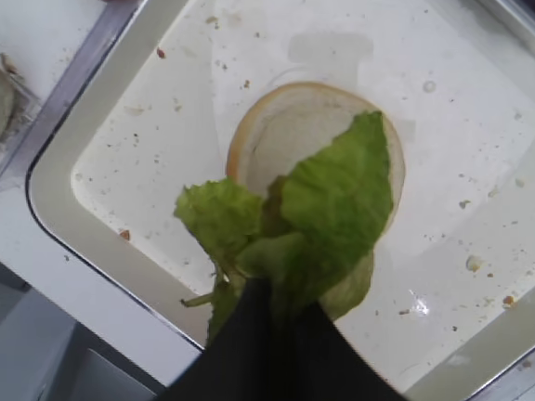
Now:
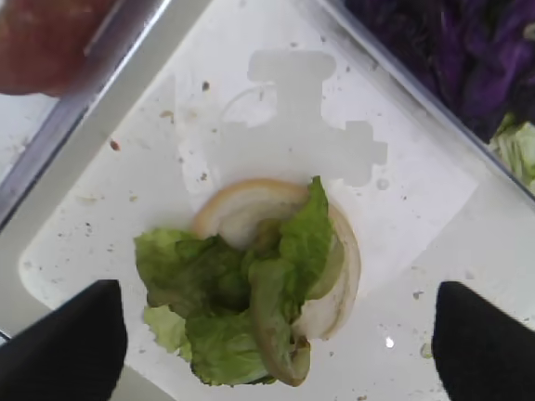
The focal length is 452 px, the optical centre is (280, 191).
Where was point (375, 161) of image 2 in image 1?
[421, 62]
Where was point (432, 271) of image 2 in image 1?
[478, 180]
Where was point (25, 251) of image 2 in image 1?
[77, 163]
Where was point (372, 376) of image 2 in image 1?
[415, 291]
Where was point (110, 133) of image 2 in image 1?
[157, 42]
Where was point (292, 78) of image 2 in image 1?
out of view
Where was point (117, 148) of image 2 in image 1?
[163, 56]
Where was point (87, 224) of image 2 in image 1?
[135, 134]
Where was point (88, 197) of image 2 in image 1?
[136, 107]
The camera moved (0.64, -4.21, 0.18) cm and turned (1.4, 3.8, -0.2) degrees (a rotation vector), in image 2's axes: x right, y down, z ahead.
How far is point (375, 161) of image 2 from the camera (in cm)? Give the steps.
In image 1: (421, 62)
Lens distortion: small
Corrected for the turn = (421, 62) rotated by (-1.4, -3.8, 0.2) degrees = (388, 77)
Shift in y = 77 - 161 = -84 px
Pixels from centre = 77 - 191 = -114 px
Depth = (focal length * move down - pixels from centre * move ahead) / shift = (452 * (-4.21) - (-114) * 0.18) / (-84) = (-1902.92 - (-20.52)) / (-84) = -1882.4 / (-84) = 22.4 cm
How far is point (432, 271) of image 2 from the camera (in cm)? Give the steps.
In image 1: (478, 180)
Lens distortion: small
Corrected for the turn = (478, 180) rotated by (-1.4, -3.8, 0.2) degrees = (443, 192)
Shift in y = 192 - 271 = -79 px
Pixels from centre = 192 - 191 = 1 px
Depth = (focal length * move down - pixels from centre * move ahead) / shift = (452 * (-4.21) - 1 * 0.18) / (-79) = (-1902.92 - 0.18) / (-79) = -1903.1 / (-79) = 24.1 cm
